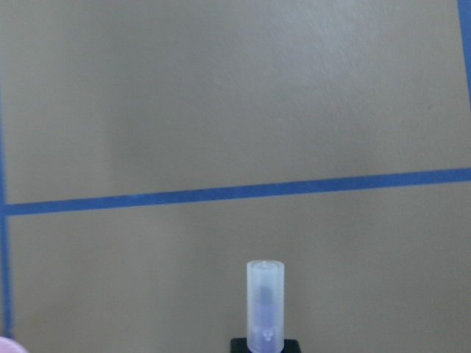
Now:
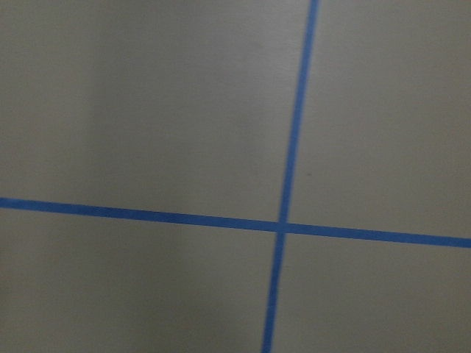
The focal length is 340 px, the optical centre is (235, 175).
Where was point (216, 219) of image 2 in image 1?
[397, 177]
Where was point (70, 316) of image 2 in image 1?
[234, 323]
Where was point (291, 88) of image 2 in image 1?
out of view
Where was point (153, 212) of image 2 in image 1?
[312, 182]
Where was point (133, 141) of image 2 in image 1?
[270, 98]
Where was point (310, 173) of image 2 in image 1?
out of view
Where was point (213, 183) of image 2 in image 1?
[382, 131]
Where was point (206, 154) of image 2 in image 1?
[366, 96]
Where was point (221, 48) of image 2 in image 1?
out of view
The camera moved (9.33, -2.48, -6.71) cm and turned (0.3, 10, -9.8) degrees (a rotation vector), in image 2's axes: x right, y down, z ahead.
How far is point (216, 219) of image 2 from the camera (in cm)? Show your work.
Match in image 1: (397, 177)
Lens distortion: small
Without the rotation = (397, 177) rotated by (-0.3, -10, 9.8) degrees = (327, 200)
Shift in x = 327 - 216 = 111 px
Pixels from centre = 327 - 235 = 92 px
Depth = (focal length * move right - pixels from centre * move ahead) / shift = (340 * 9.33 - 92 * (-6.71)) / 111 = (3172.2 - (-617.32)) / 111 = 3789.52 / 111 = 34.1 cm
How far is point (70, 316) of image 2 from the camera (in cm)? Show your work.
Match in image 1: (234, 323)
Lens distortion: small
Without the rotation = (234, 323) rotated by (-0.3, -10, 9.8) degrees = (148, 321)
Shift in x = 148 - 70 = 78 px
Pixels from centre = 148 - 235 = -87 px
Depth = (focal length * move right - pixels from centre * move ahead) / shift = (340 * 9.33 - (-87) * (-6.71)) / 78 = (3172.2 - 583.77) / 78 = 2588.43 / 78 = 33.2 cm
